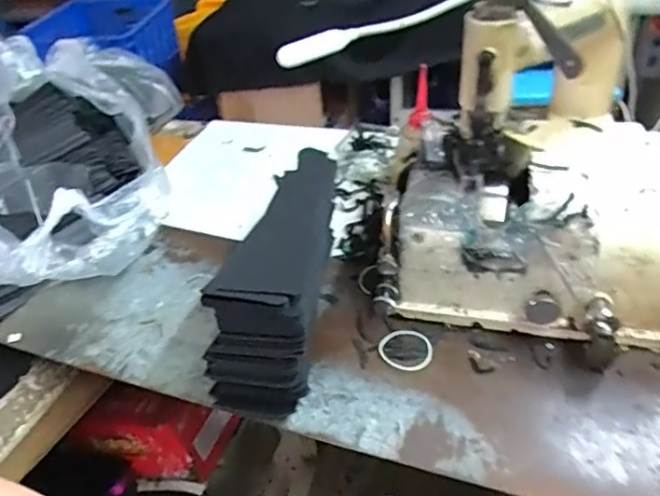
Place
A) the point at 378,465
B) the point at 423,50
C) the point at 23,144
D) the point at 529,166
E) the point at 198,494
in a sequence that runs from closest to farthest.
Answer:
1. the point at 529,166
2. the point at 23,144
3. the point at 198,494
4. the point at 378,465
5. the point at 423,50

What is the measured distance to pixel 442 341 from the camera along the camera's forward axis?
63.4 cm

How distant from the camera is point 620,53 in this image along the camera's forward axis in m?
0.66

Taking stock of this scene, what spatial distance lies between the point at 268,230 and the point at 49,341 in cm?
28.5

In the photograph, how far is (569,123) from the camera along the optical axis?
70.6 centimetres

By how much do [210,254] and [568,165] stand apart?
1.489ft

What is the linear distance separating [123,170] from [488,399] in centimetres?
54.8

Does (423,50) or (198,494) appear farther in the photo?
(423,50)

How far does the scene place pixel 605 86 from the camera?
0.69 metres

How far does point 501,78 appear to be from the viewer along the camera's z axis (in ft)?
1.83

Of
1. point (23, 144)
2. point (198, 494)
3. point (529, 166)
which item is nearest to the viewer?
point (529, 166)

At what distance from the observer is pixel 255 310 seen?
1.708 ft

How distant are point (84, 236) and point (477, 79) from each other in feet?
1.66

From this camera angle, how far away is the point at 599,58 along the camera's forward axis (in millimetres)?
660

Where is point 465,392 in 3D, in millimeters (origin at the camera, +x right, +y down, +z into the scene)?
(134, 143, 568)

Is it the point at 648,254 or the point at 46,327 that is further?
the point at 46,327

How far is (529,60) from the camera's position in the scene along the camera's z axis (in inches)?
22.13

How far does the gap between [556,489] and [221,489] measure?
0.89m

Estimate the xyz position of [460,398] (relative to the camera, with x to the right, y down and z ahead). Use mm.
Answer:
(128, 148, 563)

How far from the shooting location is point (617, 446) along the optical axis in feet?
1.68

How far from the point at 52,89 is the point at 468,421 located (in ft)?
2.50

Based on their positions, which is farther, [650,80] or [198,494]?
[650,80]

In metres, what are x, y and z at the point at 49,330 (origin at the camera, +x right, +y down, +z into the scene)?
(-0.326, 0.096, 0.667)
